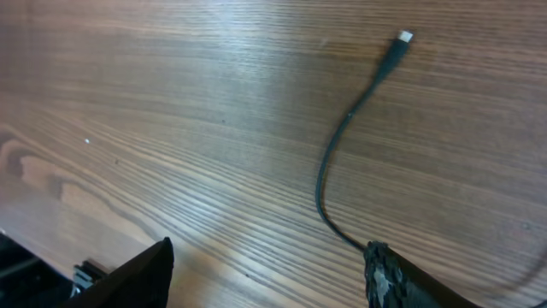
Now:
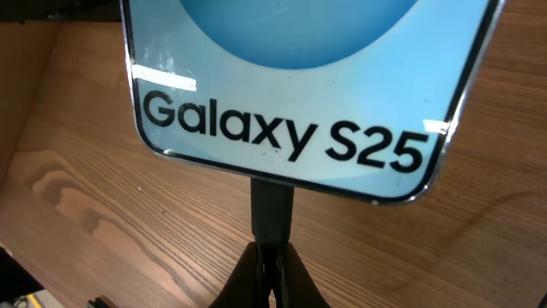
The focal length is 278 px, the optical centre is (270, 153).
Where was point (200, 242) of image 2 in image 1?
[159, 187]
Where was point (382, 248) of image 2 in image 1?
[366, 153]
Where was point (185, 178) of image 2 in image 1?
[127, 117]
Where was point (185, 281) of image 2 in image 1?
[156, 231]
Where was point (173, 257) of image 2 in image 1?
[139, 209]
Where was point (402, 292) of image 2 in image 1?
[399, 204]
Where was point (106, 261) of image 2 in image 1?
[81, 224]
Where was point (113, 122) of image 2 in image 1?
[40, 71]
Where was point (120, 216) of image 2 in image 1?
[79, 176]
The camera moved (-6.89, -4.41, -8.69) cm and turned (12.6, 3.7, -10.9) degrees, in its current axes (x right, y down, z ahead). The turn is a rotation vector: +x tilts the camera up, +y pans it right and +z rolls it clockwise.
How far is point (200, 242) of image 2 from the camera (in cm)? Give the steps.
Same point in image 1: (159, 187)
Lens distortion: small
With the camera's turn undone = (159, 187) rotated by (-12.6, -3.7, 10.9) degrees = (121, 228)
Parallax in x = 121 - 200 = -79 px
Pixels from centre = 121 - 270 = -149 px
Depth = (focal length × move right - pixels from centre × move ahead) / parallax = (278 × (-6.89) - (-149) × (-8.69)) / (-79) = (-1915.42 - 1294.81) / (-79) = -3210.23 / (-79) = 40.6 cm
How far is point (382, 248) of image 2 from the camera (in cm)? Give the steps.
Same point in image 1: (366, 153)
Lens distortion: small
With the camera's turn undone = (366, 153) rotated by (-12.6, -3.7, 10.9) degrees = (341, 231)
Parallax in x = 341 - 382 = -41 px
Pixels from centre = 341 - 270 = 71 px
Depth = (focal length × move right - pixels from centre × move ahead) / parallax = (278 × (-6.89) - 71 × (-8.69)) / (-41) = (-1915.42 - (-616.99)) / (-41) = -1298.43 / (-41) = 31.7 cm
